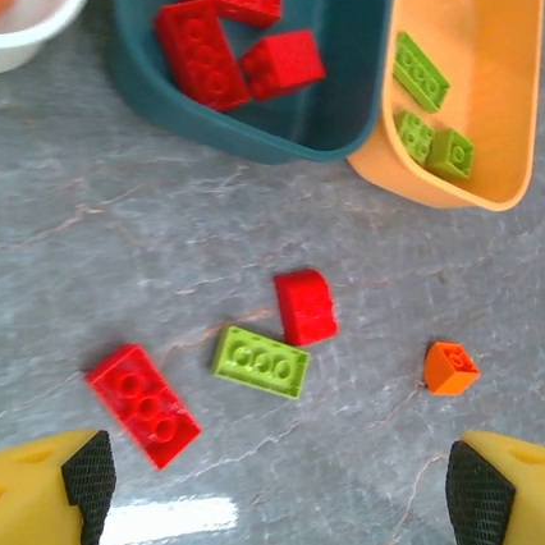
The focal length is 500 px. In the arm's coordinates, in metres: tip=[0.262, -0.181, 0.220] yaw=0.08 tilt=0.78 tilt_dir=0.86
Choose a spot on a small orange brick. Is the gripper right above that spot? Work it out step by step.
Small orange brick: pixel (450, 367)
Going straight down, the gripper lands at: (59, 359)
Offset right in the image: about 0.281 m
Offset up in the image: about -0.025 m
Image right, in the arm's axes = (cos(yaw), sin(yaw)) = (cos(0.08), sin(0.08)) = (0.997, 0.080)
Image up, in the arm's axes = (-sin(yaw), cos(yaw)) = (-0.080, 0.997)
Move = offset right * image right + offset up * image up = 0.281 * (0.997, 0.080) + (-0.025) * (-0.080, 0.997) = (0.282, -0.002) m
Target = tip + move = (0.262, -0.181) + (0.282, -0.002) = (0.544, -0.183) m
Length of the move = sqrt(0.282^2 + (-0.002)^2) = 0.282 m
Lined up (within 0.02 m)? 0.282 >= 0.02, so no
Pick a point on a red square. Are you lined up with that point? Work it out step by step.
Red square: pixel (306, 306)
Going straight down, the gripper lands at: (59, 359)
Offset right in the image: about 0.149 m
Offset up in the image: about 0.026 m
Image right, in the arm's axes = (cos(yaw), sin(yaw)) = (cos(0.08), sin(0.08)) = (0.997, 0.080)
Image up, in the arm's axes = (-sin(yaw), cos(yaw)) = (-0.080, 0.997)
Move = offset right * image right + offset up * image up = 0.149 * (0.997, 0.080) + 0.026 * (-0.080, 0.997) = (0.146, 0.038) m
Target = tip + move = (0.262, -0.181) + (0.146, 0.038) = (0.408, -0.143) m
Length of the move = sqrt(0.146^2 + 0.038^2) = 0.151 m
Lined up (within 0.02 m)? 0.151 >= 0.02, so no
